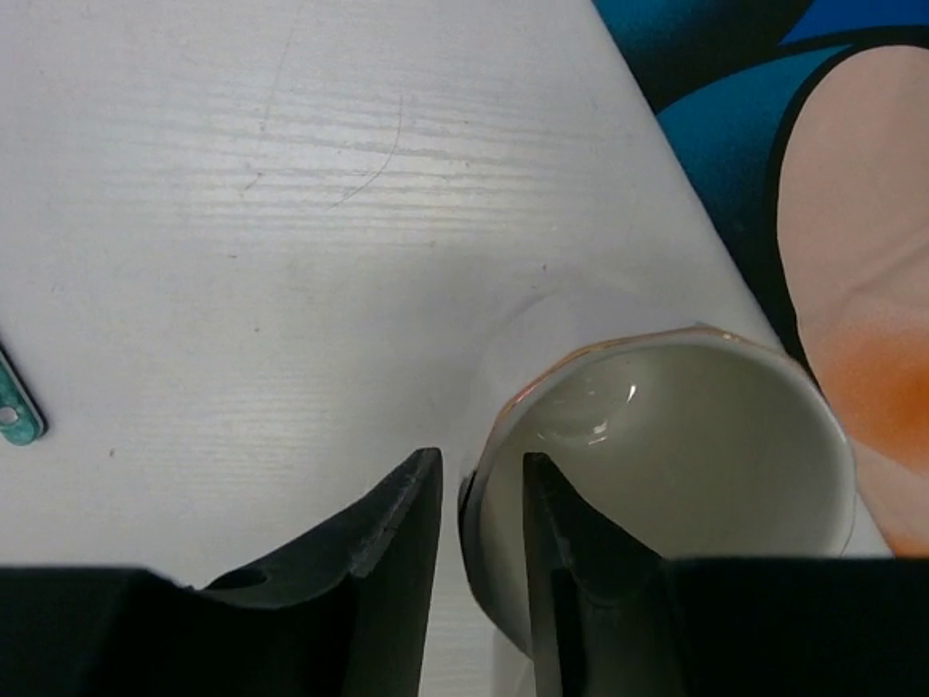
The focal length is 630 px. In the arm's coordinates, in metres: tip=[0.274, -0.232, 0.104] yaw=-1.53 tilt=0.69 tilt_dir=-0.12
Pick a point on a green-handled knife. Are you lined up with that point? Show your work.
Green-handled knife: pixel (23, 424)
Spot straight below the gripper: (481, 465)
Error right in the image ≈ -0.151 m
Error up in the image ≈ -0.008 m, ignoring height (the point only appears above the landing spot because of the viewpoint)
Image right, in the arm's axes = (cos(yaw), sin(yaw)) = (cos(-1.53), sin(-1.53)) = (0.041, -0.999)
Image up, in the arm's axes = (-sin(yaw), cos(yaw)) = (0.999, 0.041)
Move = error right × image right + error up × image up = -0.151 × (0.041, -0.999) + (-0.008) × (0.999, 0.041) = (-0.014, 0.151) m
Goal = tip + move = (0.274, -0.232) + (-0.014, 0.151) = (0.260, -0.081) m
Length of the move = √((-0.014)² + 0.151²) = 0.152 m
Lined up (within 0.02 m)? 0.152 ≥ 0.02, so no
